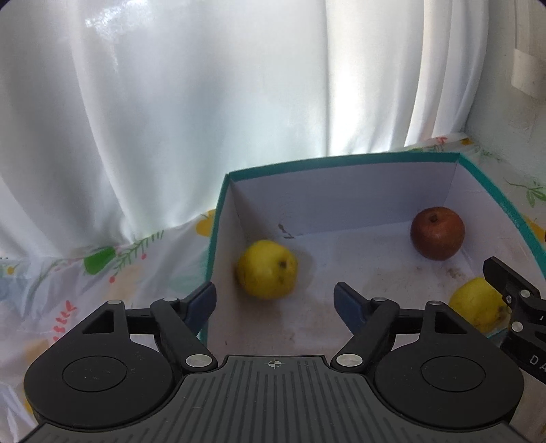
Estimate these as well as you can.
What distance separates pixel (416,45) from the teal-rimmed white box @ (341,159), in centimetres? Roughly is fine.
Roughly 27cm in a straight line.
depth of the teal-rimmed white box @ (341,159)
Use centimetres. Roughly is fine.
Depth: 25cm.
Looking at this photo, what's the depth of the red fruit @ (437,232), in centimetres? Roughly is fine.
Roughly 24cm from the viewpoint.
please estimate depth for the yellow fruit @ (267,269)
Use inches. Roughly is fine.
I'd say 9in.
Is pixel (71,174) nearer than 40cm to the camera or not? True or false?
true
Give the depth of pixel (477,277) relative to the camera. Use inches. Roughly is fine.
About 7in.
